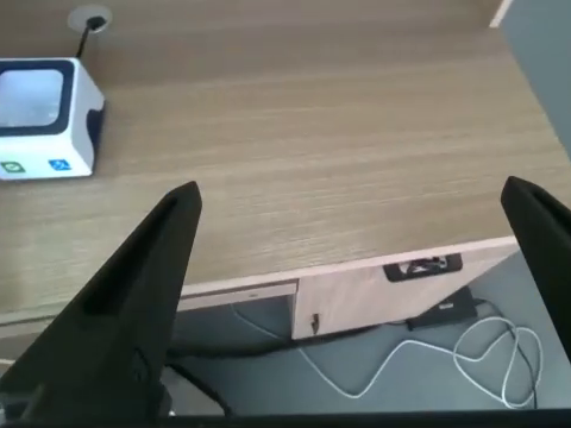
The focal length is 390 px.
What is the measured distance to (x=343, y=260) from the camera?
1.306 feet

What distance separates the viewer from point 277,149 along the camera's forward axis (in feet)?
1.476

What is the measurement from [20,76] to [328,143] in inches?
12.91

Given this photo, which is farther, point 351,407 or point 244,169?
point 351,407

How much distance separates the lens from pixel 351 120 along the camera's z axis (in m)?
0.473

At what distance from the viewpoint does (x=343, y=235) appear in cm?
40.9

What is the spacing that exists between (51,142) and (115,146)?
6.5cm

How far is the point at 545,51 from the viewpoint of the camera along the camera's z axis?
1544 mm

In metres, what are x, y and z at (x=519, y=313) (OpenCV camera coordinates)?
(0.684, 0.291, 1.076)

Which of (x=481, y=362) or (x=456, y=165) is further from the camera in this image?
(x=481, y=362)

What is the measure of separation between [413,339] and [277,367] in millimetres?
379

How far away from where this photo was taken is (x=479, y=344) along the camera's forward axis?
3.419 feet

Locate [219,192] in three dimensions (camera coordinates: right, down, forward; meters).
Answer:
(-0.070, -0.024, 0.423)

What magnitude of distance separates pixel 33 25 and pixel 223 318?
74.1 cm

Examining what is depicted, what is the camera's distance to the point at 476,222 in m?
0.428

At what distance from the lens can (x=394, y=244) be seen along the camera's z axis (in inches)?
16.14

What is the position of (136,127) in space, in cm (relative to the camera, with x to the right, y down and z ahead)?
(-16.9, -9.8, 45.5)

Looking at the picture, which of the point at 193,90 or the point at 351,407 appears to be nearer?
the point at 193,90

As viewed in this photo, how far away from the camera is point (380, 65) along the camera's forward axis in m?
0.514

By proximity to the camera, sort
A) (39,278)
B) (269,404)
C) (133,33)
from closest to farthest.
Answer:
1. (39,278)
2. (133,33)
3. (269,404)

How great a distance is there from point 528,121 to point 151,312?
1.819 feet

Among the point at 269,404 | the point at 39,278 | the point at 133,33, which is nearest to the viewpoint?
the point at 39,278

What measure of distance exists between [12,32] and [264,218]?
1.329 ft
